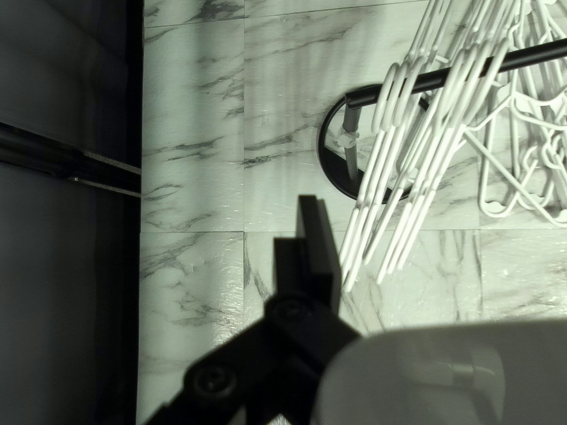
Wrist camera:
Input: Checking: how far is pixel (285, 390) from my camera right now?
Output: Somewhere near 10.8 centimeters.
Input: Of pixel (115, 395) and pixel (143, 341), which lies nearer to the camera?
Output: Pixel (143, 341) is nearer.
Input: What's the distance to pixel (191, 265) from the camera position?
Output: Looks like 70.0 centimeters.
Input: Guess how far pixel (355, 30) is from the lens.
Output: It's roughly 69.2 centimeters from the lens.
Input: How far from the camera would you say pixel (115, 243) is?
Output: Maybe 85.5 centimeters.
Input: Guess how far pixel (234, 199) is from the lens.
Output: Pixel (234, 199) sits about 70.0 centimeters away.
